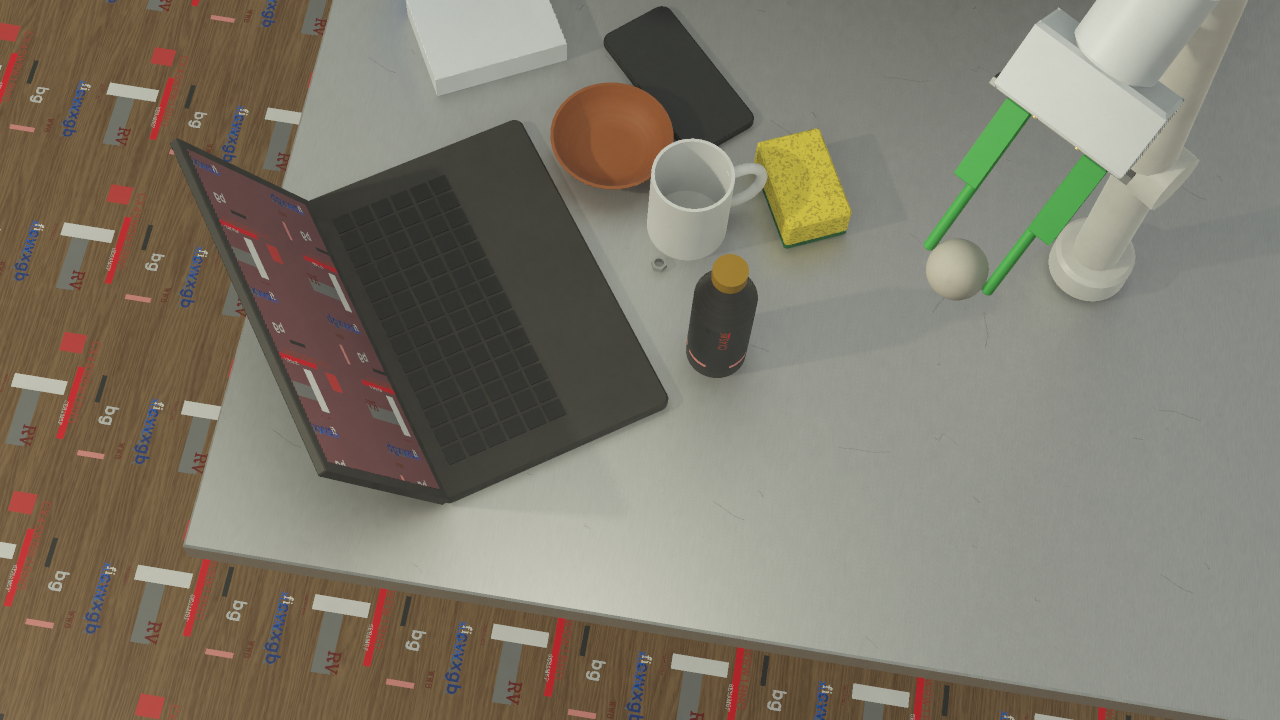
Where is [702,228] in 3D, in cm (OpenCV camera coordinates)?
(5.5, -11.6, 162.6)

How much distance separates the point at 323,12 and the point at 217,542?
120.0 centimetres

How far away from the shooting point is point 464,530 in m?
1.567

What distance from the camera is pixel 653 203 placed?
5.340 ft

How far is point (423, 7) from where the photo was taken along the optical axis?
68.72 inches

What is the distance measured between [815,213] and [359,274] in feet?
1.357

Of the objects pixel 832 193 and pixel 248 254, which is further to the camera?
pixel 832 193

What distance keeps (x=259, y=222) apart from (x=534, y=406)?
0.282 m

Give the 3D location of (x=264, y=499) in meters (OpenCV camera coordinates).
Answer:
(-0.321, 0.119, 1.571)

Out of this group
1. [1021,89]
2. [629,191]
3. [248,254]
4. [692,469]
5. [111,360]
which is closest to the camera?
[1021,89]

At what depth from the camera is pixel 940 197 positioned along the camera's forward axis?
1717 mm

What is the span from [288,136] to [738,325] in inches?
44.53

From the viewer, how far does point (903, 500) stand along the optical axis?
5.226ft

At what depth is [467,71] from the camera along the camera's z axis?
172.0cm

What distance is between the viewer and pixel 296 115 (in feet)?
8.191

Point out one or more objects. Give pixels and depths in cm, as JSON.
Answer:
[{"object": "sponge", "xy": [803, 188], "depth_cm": 166.8}, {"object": "phone", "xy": [678, 77], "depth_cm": 175.0}]

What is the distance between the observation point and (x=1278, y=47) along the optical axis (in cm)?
180.0

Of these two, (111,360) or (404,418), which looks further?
(111,360)
